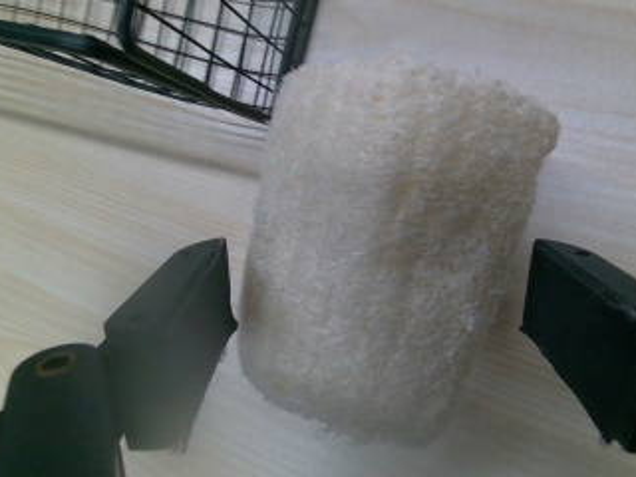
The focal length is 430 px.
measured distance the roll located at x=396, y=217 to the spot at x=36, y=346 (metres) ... 0.201
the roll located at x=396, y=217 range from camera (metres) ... 0.068
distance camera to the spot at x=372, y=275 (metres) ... 0.072
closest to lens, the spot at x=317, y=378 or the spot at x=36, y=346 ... spot at x=317, y=378
